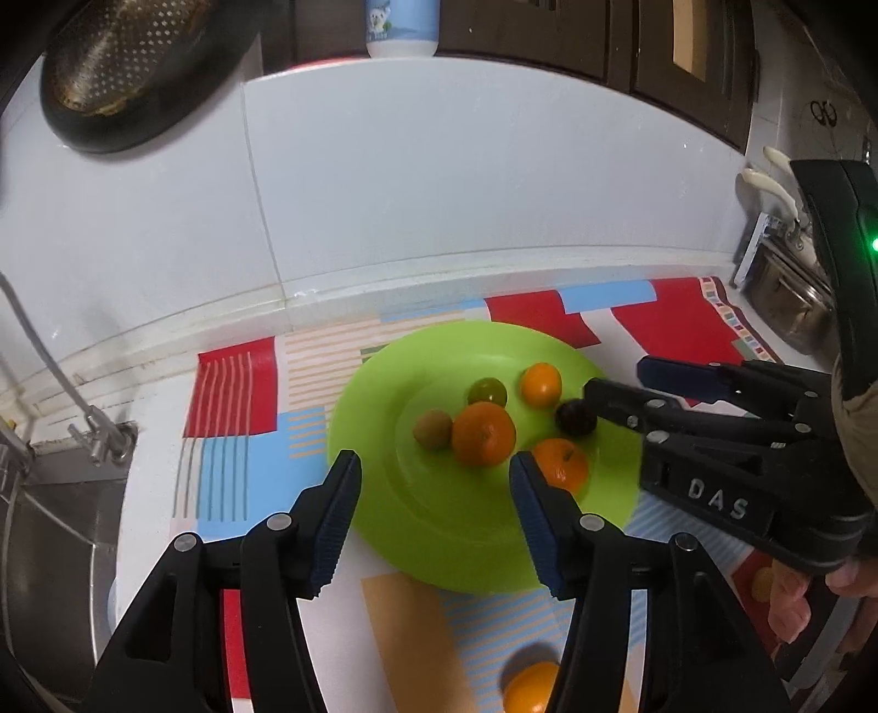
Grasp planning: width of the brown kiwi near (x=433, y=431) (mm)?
24 mm.
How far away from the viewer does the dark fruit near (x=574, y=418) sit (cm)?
21.3 cm.
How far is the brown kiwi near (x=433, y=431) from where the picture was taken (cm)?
21.3 cm.
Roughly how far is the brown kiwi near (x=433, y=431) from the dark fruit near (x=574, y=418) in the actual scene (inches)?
3.8 in.
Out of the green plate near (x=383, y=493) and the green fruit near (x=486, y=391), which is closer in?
The green plate.
